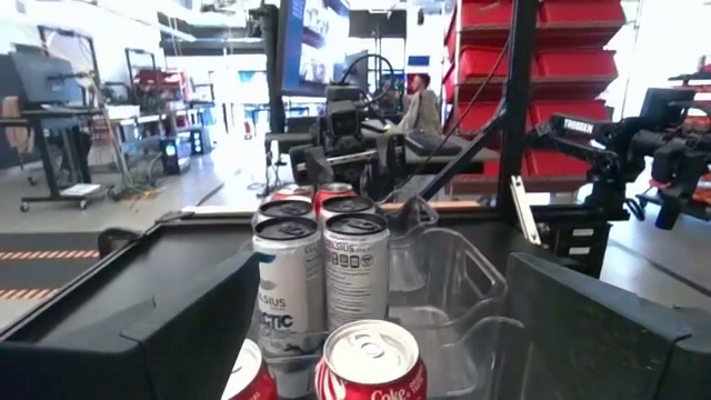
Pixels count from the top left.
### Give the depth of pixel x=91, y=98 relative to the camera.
170.7 in

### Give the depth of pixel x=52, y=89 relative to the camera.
154.3 in

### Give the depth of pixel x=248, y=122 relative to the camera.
211.7 in

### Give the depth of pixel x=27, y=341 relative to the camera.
16.2 in

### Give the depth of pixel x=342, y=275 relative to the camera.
11.6 in

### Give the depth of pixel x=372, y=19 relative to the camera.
184.7 in

